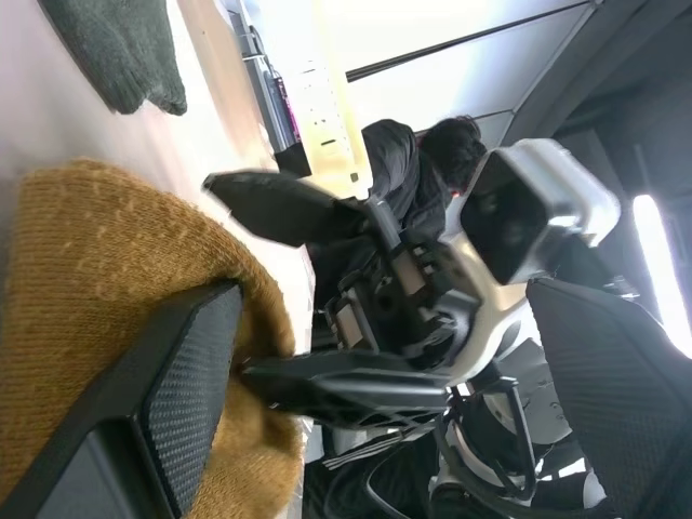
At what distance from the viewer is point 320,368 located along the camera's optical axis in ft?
0.374

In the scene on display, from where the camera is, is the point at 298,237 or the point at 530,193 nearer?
the point at 530,193

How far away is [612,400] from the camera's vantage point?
69 mm

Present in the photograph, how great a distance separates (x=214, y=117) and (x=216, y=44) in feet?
0.516

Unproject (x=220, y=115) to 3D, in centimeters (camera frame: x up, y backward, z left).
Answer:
(12.0, -34.2, 10.1)

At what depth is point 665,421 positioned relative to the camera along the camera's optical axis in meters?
0.059

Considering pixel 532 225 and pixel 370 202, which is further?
pixel 370 202

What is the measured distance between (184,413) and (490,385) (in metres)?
0.159

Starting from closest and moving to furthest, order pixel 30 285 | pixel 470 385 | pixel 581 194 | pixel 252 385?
pixel 30 285
pixel 252 385
pixel 581 194
pixel 470 385

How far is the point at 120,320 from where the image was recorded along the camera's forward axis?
81mm

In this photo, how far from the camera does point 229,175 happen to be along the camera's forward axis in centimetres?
14.9

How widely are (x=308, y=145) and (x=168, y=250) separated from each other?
306 millimetres

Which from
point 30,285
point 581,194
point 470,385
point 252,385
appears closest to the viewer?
point 30,285

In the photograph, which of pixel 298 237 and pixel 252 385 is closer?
pixel 252 385

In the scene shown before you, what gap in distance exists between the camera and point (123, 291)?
0.080 meters

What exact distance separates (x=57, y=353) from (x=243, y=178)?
89mm

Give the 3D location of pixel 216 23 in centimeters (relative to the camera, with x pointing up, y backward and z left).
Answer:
(26.9, -47.1, 14.3)

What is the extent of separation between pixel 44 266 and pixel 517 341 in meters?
0.193

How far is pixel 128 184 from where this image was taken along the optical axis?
8.1 centimetres

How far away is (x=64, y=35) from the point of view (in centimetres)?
13.3

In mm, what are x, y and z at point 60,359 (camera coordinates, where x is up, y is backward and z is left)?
(-16, -73, 49)

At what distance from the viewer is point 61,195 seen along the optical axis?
75 mm

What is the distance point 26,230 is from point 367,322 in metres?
0.117
